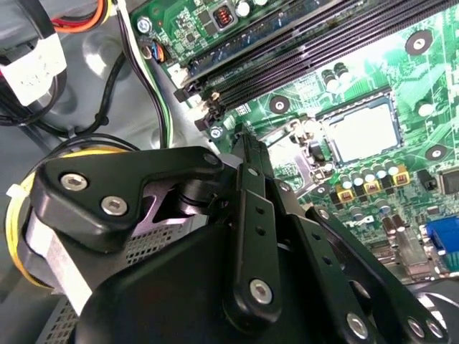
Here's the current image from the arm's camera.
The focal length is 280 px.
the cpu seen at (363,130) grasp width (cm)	3.3
